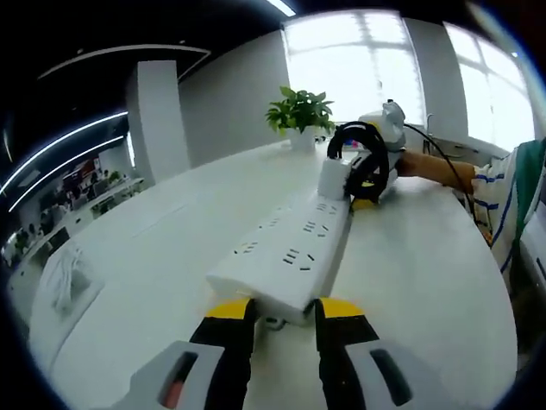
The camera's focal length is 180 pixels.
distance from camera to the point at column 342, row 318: 2.9 inches
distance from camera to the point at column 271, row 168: 23.3 inches
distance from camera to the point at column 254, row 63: 78.7 inches
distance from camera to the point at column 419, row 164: 10.0 inches
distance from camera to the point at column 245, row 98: 91.0 inches
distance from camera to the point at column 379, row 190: 8.8 inches
